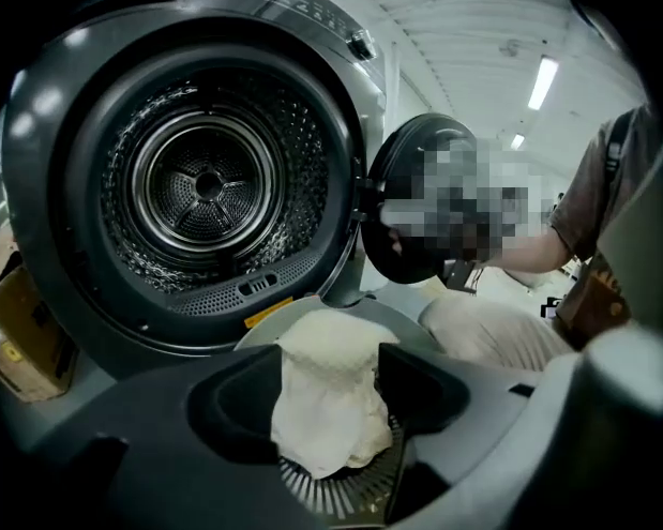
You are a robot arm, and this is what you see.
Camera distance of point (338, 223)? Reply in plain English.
I'd say 13.3 inches.
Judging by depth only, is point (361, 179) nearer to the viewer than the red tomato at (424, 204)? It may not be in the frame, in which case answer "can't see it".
can't see it
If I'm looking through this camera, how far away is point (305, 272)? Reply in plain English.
It's 12.8 inches away.
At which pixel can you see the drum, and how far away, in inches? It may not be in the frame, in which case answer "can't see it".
(206, 187), 17.8 inches
